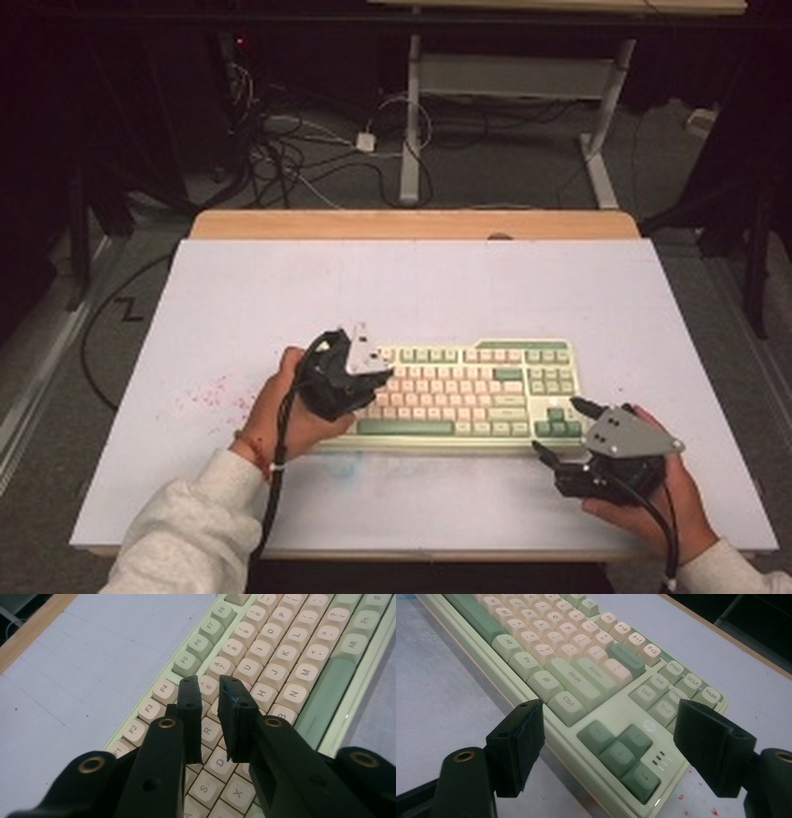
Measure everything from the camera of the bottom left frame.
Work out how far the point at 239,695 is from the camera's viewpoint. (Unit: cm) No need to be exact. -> 9 centimeters
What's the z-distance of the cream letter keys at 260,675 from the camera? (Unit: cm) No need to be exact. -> 15 centimeters
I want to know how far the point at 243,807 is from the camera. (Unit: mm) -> 119 millimeters
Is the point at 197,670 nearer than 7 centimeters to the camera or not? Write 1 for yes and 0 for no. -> 0
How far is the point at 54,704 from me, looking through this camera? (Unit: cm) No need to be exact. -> 23 centimeters
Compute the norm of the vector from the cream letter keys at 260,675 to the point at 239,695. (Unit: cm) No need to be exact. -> 7 centimeters
